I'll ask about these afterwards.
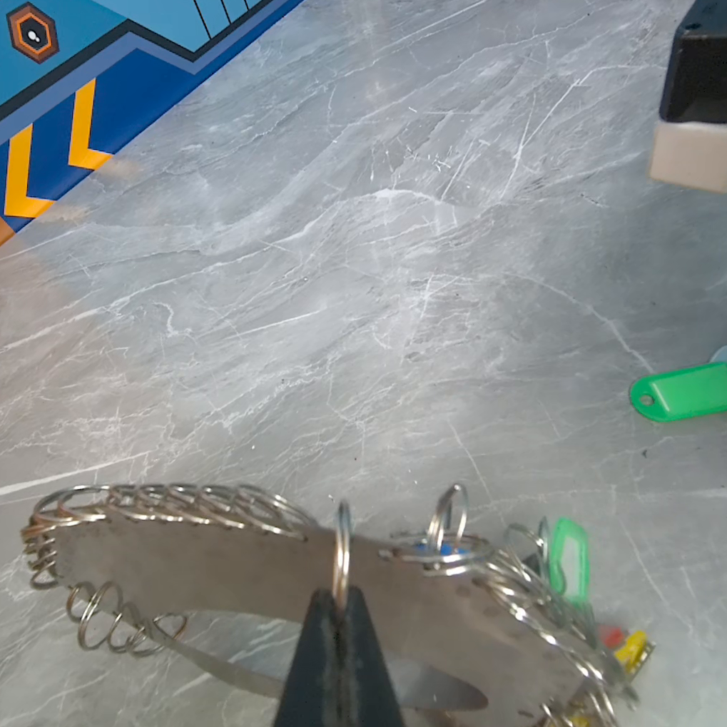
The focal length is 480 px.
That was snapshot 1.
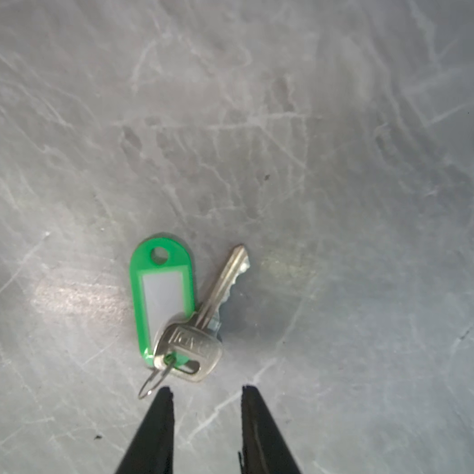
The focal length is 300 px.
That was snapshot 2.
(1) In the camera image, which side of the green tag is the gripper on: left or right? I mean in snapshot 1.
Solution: left
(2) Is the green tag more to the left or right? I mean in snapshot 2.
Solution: left
